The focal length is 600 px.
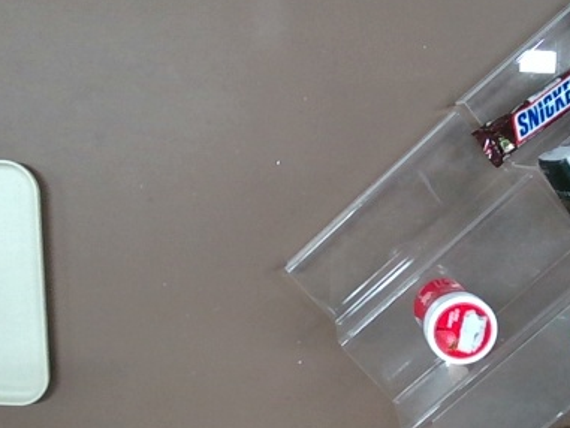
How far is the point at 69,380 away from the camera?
2.115 ft

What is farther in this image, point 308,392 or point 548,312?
point 308,392

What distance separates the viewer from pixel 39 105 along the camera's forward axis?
62.2 centimetres

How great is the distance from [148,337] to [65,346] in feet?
0.296

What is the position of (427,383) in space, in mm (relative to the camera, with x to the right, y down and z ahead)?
(134, 160, 542)

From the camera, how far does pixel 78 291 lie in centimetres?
63.4

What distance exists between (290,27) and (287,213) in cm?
17.9

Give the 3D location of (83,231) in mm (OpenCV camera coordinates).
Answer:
(-207, 19, 628)

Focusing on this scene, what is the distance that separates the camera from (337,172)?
1.961ft

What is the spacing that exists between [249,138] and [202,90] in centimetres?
6.4

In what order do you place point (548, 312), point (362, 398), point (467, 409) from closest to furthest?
point (467, 409), point (548, 312), point (362, 398)

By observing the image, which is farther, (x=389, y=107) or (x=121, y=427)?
(x=121, y=427)

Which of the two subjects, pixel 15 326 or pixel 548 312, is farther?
pixel 15 326

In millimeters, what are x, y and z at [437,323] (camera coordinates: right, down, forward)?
(105, 76, 399)

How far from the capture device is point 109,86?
0.614 m

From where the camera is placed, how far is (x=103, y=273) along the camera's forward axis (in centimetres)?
62.9

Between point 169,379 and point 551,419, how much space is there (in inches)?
15.07

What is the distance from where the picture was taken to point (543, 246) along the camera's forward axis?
58.5 centimetres

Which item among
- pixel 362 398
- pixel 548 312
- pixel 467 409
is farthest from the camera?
pixel 362 398

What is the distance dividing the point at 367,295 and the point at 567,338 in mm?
193

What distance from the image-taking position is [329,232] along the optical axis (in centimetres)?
59.7

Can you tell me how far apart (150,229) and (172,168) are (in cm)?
6.7

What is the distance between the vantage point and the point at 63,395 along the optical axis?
648mm
